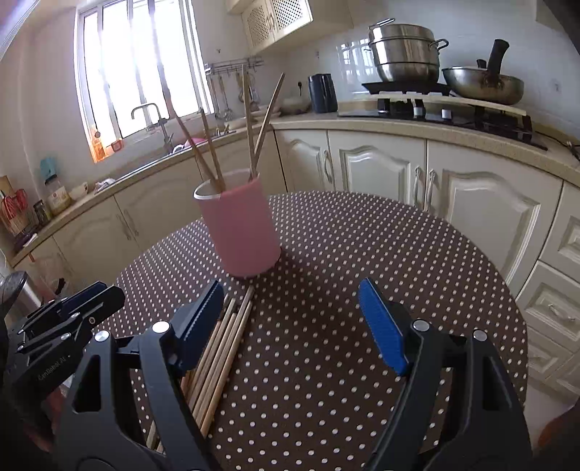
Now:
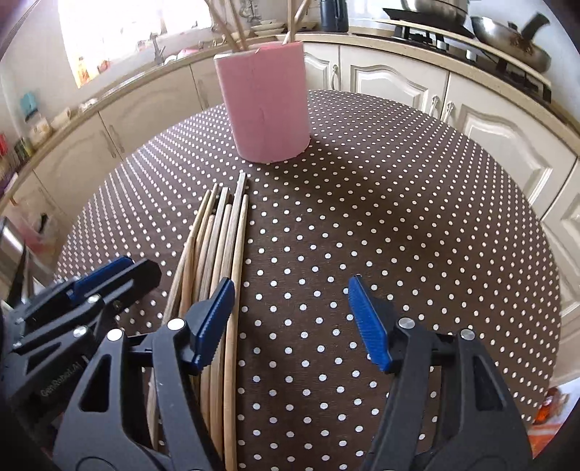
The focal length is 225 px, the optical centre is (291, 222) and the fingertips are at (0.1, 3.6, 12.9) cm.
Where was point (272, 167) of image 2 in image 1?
[247, 281]
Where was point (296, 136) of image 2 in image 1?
[265, 255]
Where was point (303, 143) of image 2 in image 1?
[273, 257]
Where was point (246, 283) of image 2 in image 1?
[236, 371]
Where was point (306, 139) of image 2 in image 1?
[276, 253]
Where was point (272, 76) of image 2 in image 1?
[238, 213]
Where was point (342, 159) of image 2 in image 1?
[310, 275]
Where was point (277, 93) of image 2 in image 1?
[244, 225]
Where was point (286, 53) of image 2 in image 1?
[246, 194]
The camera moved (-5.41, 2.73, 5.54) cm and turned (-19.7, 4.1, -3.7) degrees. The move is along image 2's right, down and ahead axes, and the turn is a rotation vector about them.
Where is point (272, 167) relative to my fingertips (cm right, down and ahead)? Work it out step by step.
Same point in image 1: (247, 281)
Lens distortion: small
Without the rotation = (247, 281) rotated by (19.7, -4.1, 3.7) degrees = (230, 199)
Shift in x = 230 − 272 = -42 px
Pixels from centre = 230 − 291 = -61 px
Depth = (focal length × move right − pixels from centre × move ahead) ÷ shift = (225 × (-5.41) − (-61) × 5.54) ÷ (-42) = (-1217.25 − (-337.94)) ÷ (-42) = -879.31 ÷ (-42) = 20.9 cm
Right of the camera ≈ -1.9 cm
Down from the camera ≈ -5.3 cm
Offset = (right, down, depth) − fingertips = (-1.9, -5.3, 20.9) − (0.1, 3.6, 12.9) = (-2.0, -8.9, 8.0) cm
Between the fingers? no
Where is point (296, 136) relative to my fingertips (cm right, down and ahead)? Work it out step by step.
Same point in image 1: (265, 255)
Lens distortion: small
Without the rotation = (265, 255) rotated by (19.7, -4.1, 3.7) degrees = (248, 174)
Shift in x = 248 − 296 = -48 px
Pixels from centre = 248 − 291 = -43 px
Depth = (focal length × move right − pixels from centre × move ahead) ÷ shift = (225 × (-5.41) − (-43) × 5.54) ÷ (-48) = (-1217.25 − (-238.22)) ÷ (-48) = -979.03 ÷ (-48) = 20.4 cm
Right of the camera ≈ 0.5 cm
Down from the camera ≈ -8.3 cm
Offset = (right, down, depth) − fingertips = (0.5, -8.3, 20.4) − (0.1, 3.6, 12.9) = (0.4, -11.9, 7.5) cm
Between the fingers? no
